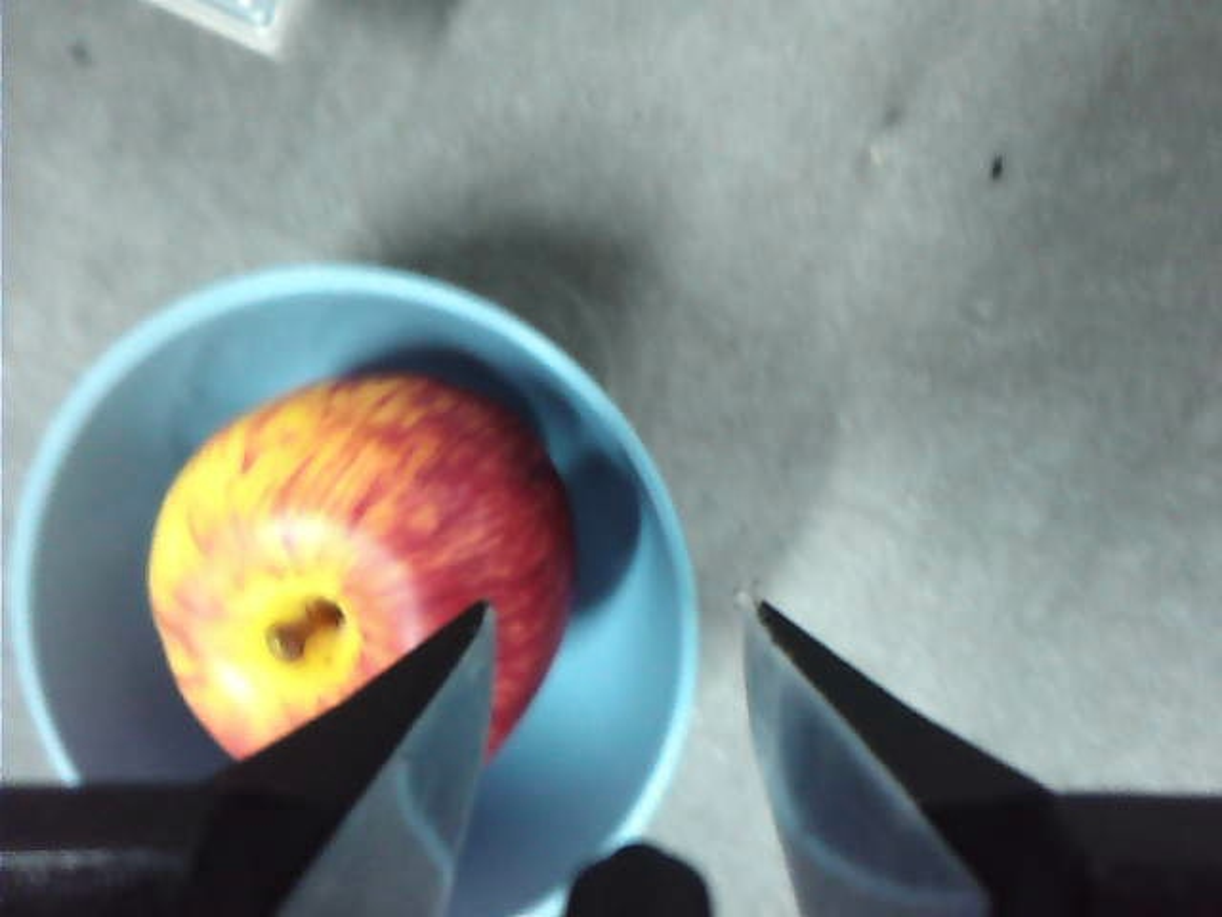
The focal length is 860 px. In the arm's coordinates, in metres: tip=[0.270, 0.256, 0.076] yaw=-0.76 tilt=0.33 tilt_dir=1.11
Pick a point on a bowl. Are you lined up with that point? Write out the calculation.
Bowl: at (659, 554)
Spot straight below the gripper: (644, 571)
Gap right in the picture ≈ 0.004 m
Gap up in the picture ≈ 0.006 m
Picture right, in the arm's axes = (cos(yaw), sin(yaw)) = (cos(-0.76), sin(-0.76)) = (0.725, -0.689)
Picture up, in the arm's axes = (-sin(yaw), cos(yaw)) = (0.689, 0.725)
Move = gap right · picture right + gap up · picture up = 0.004 · (0.725, -0.689) + 0.006 · (0.689, 0.725) = (0.007, 0.002) m
Goal = tip + move = (0.270, 0.256) + (0.007, 0.002) = (0.277, 0.258) m
Length of the move = √(0.007² + 0.002²) = 0.007 m
Lined up (within 0.02 m)? 0.007 < 0.02, so yes
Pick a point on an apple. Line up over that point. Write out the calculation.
Apple: at (365, 562)
Spot straight below the gripper: (644, 571)
Gap right in the picture ≈ -0.042 m
Gap up in the picture ≈ 0.008 m
Picture right, in the arm's axes = (cos(yaw), sin(yaw)) = (cos(-0.76), sin(-0.76)) = (0.725, -0.689)
Picture up, in the arm's axes = (-sin(yaw), cos(yaw)) = (0.689, 0.725)
Move = gap right · picture right + gap up · picture up = -0.042 · (0.725, -0.689) + 0.008 · (0.689, 0.725) = (-0.025, 0.035) m
Goal = tip + move = (0.270, 0.256) + (-0.025, 0.035) = (0.245, 0.291) m
Length of the move = √((-0.025)² + 0.035²) = 0.043 m
Lined up before moving (within 0.02 m)? 0.043 ≥ 0.02, so no
